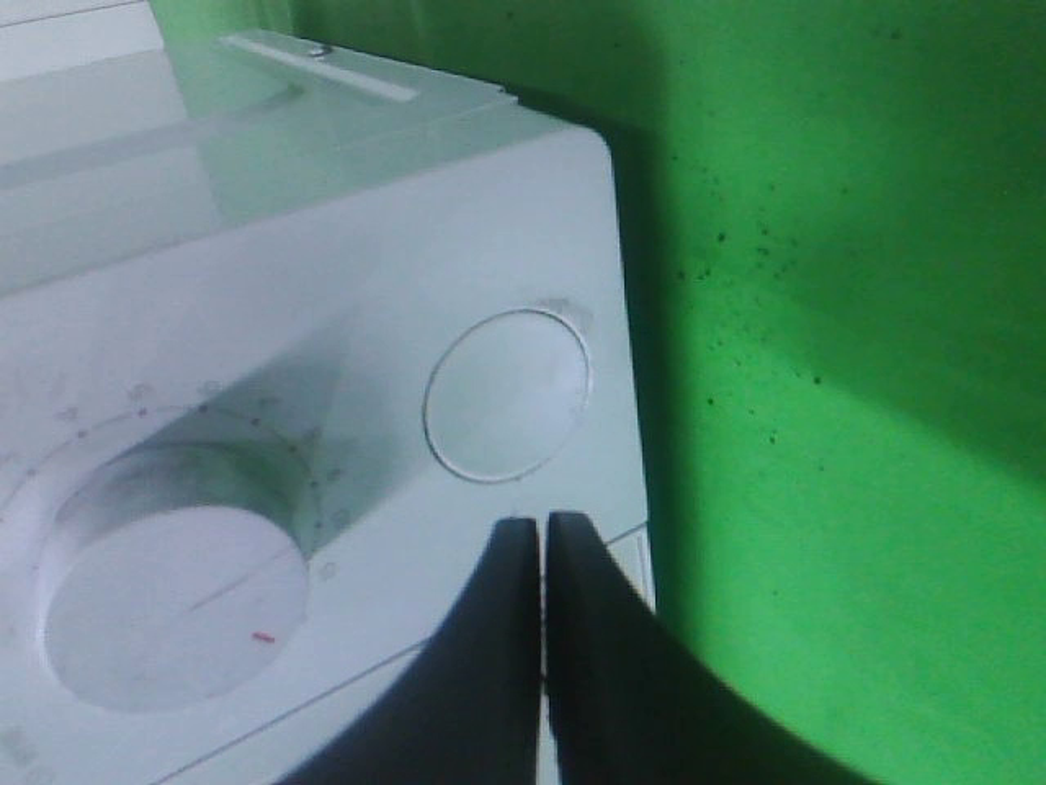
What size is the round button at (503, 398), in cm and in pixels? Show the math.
Actual size ≈ 3.5 cm
Opposite edges: (441, 461), (573, 329)
Size in pixels = √((573 − 441)² + (461 − 329)²) = 187 px
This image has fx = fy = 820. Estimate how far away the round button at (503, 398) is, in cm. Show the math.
Distance = focal length × actual size ÷ size in pixels = 820 × 3.5 ÷ 187 = 15.3 cm
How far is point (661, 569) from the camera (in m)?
0.212
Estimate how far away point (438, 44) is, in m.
0.234
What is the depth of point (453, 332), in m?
0.142
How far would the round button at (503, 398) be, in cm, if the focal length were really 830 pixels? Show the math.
Distance = focal length × actual size ÷ size in pixels = 830 × 3.5 ÷ 187 = 15.5 cm
